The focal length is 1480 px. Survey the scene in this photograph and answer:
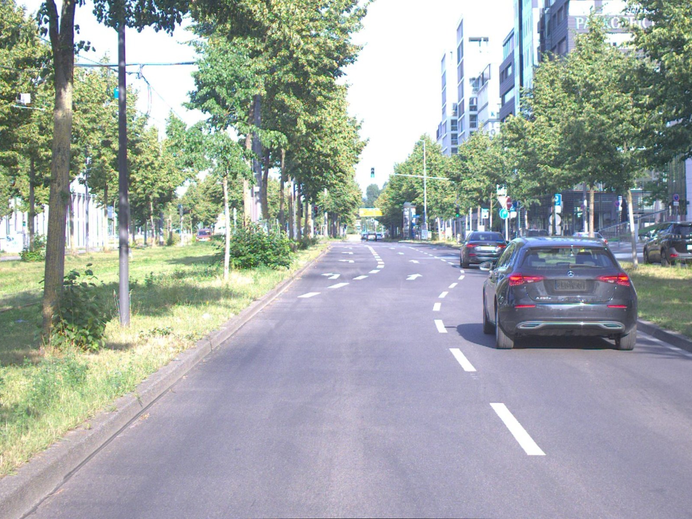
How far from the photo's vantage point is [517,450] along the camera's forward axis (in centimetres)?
1046

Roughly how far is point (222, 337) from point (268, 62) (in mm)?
25463

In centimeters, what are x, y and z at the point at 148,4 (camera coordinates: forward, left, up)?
(1729, 231, 295)

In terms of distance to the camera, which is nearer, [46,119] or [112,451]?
[112,451]

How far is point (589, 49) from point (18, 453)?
47919 mm

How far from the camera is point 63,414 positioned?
10.6m

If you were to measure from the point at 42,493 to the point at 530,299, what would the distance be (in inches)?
412

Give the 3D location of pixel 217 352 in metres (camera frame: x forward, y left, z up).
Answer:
(17.41, 1.51, -1.08)

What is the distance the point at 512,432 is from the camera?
36.9 feet

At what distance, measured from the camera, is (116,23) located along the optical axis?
17054mm

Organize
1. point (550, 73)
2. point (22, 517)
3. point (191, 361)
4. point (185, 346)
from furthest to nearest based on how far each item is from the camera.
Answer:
point (550, 73) > point (185, 346) > point (191, 361) > point (22, 517)

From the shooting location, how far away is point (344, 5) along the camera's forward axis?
4395 cm

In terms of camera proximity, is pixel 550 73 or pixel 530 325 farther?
pixel 550 73

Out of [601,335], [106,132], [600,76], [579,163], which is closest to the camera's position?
[601,335]

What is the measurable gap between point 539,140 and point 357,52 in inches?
785

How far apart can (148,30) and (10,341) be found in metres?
4.35

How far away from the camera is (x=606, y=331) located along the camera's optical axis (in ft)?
58.8

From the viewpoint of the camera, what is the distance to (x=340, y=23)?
44.2 m

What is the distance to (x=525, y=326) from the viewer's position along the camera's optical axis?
1802cm

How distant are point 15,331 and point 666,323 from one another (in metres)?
9.33

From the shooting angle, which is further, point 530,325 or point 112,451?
point 530,325

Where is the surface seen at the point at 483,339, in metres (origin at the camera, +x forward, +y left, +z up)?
(20.18, -1.87, -1.08)

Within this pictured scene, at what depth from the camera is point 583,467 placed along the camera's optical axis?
32.0 feet
